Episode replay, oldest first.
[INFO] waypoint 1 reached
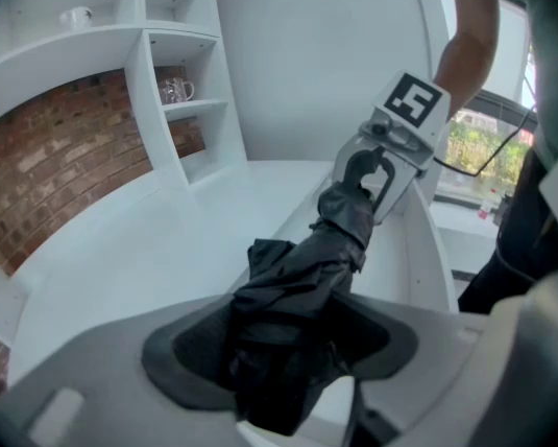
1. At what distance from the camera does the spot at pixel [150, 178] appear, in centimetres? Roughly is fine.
roughly 49 cm
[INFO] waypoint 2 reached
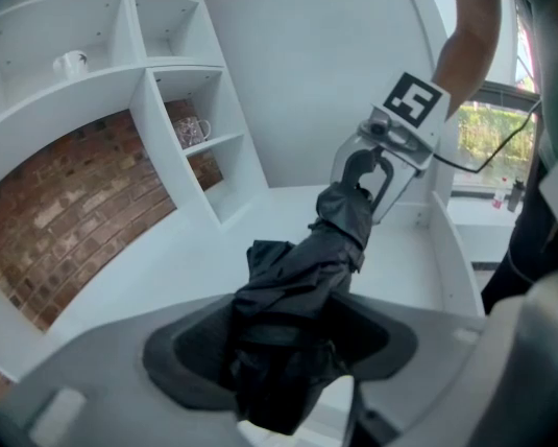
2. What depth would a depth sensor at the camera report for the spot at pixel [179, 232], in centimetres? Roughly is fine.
roughly 56 cm
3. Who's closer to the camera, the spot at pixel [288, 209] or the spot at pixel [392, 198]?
the spot at pixel [392, 198]
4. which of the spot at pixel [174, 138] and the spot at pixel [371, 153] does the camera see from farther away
the spot at pixel [174, 138]
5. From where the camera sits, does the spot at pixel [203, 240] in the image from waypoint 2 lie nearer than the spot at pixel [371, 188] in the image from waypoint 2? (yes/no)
yes
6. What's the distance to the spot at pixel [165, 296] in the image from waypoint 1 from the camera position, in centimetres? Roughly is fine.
roughly 17 cm
